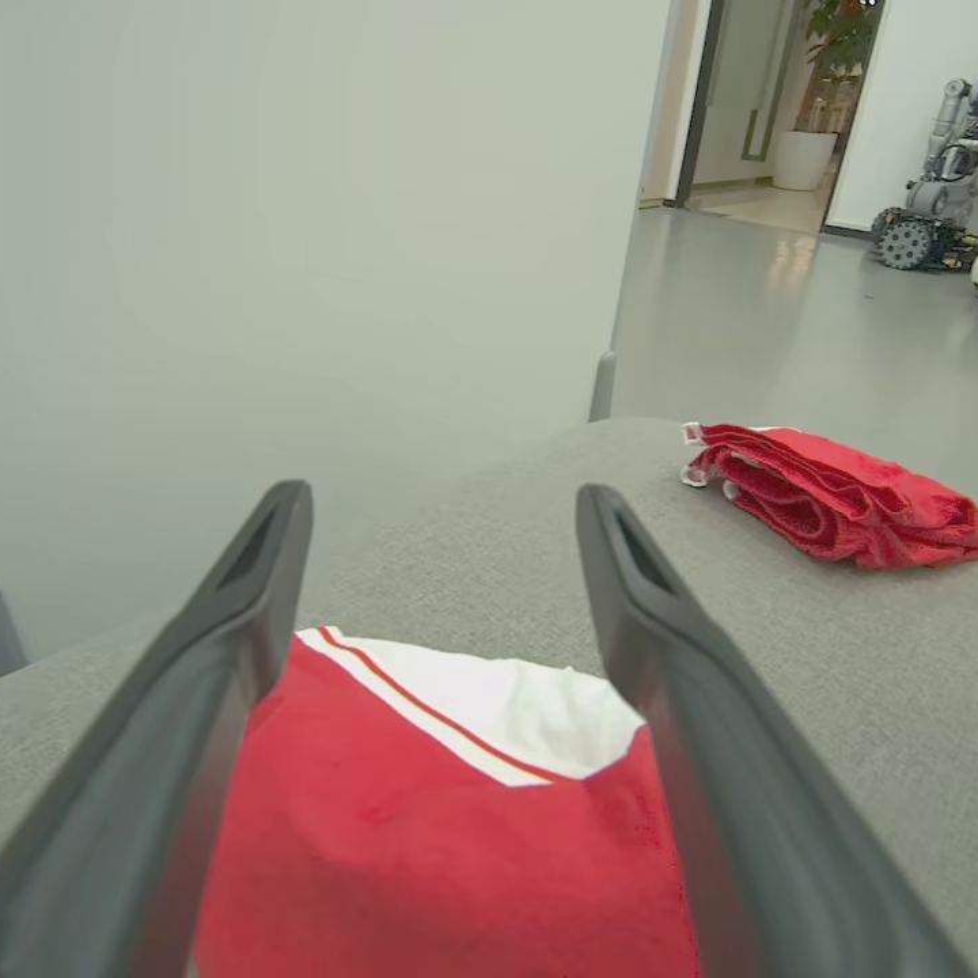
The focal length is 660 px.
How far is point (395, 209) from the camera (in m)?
0.69
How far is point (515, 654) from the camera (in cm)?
32.8
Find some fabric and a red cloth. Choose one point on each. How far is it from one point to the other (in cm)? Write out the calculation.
Fabric: at (420, 857), depth ≈ 15.6 cm
Red cloth: at (855, 507), depth ≈ 38.7 cm
Difference in the image plane ≈ 26.6 cm
Depth difference = 38.7 - 15.6 = 23.1 cm
Total distance = √(difference in the image plane² + depth difference²) = √(26.6² + 23.1²) = 35.2 cm
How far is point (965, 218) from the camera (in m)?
2.80
